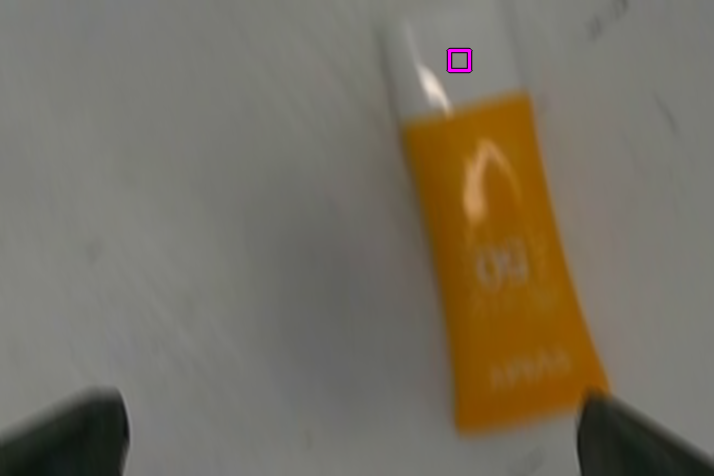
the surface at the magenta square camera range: 218 millimeters
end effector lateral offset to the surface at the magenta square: right by 25 millimeters
